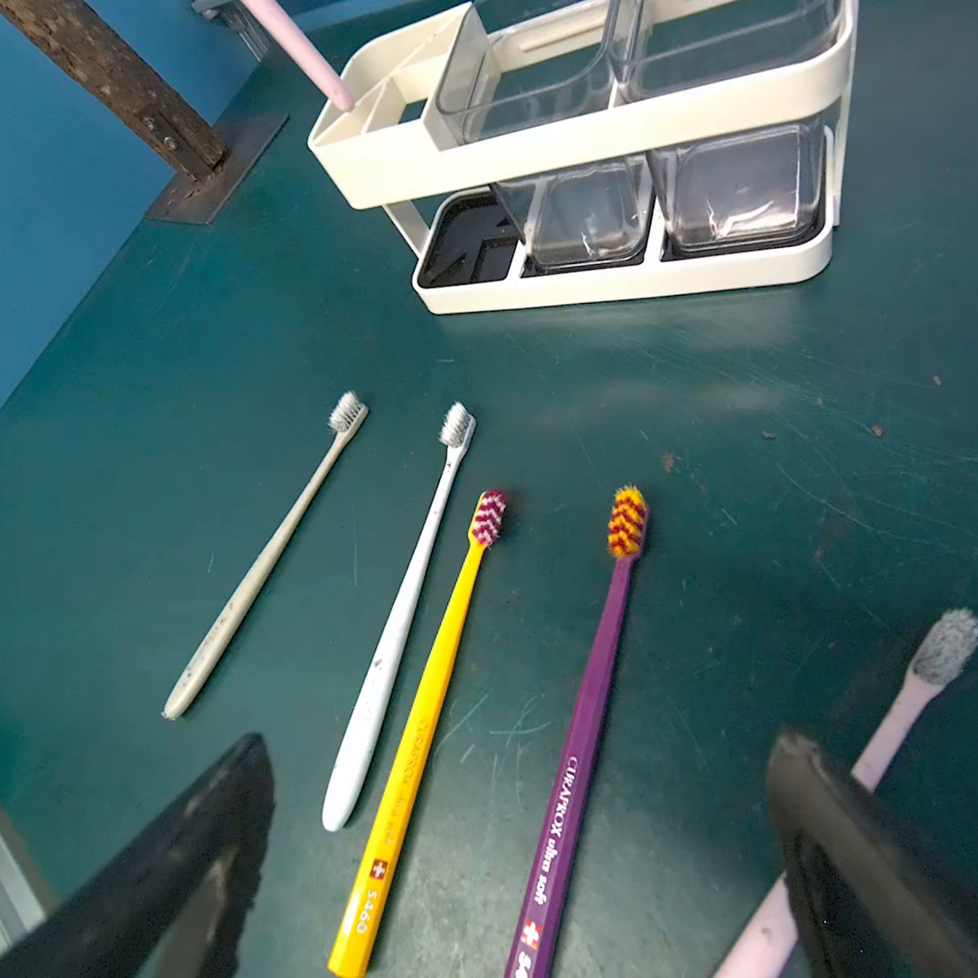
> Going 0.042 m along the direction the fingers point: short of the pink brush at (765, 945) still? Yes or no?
no
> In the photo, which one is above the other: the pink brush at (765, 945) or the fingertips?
the fingertips
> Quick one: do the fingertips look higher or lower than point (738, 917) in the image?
higher
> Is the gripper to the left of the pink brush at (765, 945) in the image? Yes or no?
yes
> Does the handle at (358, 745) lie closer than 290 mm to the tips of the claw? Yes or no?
yes
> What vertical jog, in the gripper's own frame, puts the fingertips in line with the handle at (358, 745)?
0.120 m down
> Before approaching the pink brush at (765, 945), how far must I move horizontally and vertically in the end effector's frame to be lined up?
0.074 m right; 0.102 m down
